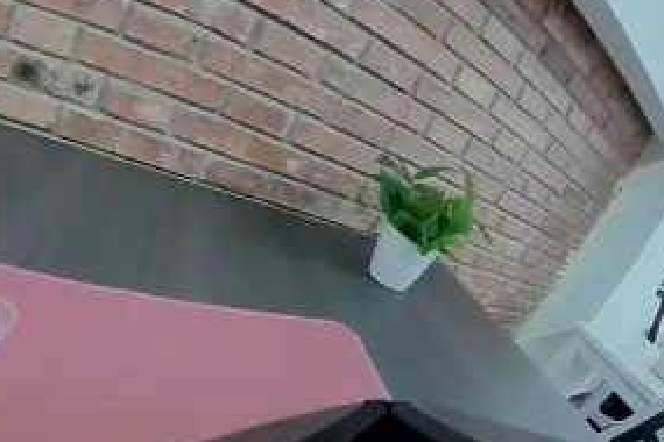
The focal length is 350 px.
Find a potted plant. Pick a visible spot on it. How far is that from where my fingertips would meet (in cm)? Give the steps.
Where the fingertips would meet: pixel (407, 397), depth ≈ 11.0 cm
Potted plant: pixel (429, 224), depth ≈ 56.3 cm
Forward = object depth - fingertip depth = 56.3 - 11.0 = 45.3 cm
Right of the fingertips ≈ 6.7 cm
Down from the fingertips ≈ -7.4 cm
Distance = sqrt(forward^2 + right^2 + down^2) = sqrt(45.3^2 + 6.7^2 + (-7.4)^2) = 46.4 cm
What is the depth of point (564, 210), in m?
1.021
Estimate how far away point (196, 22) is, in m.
0.438
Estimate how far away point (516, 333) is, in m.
1.266
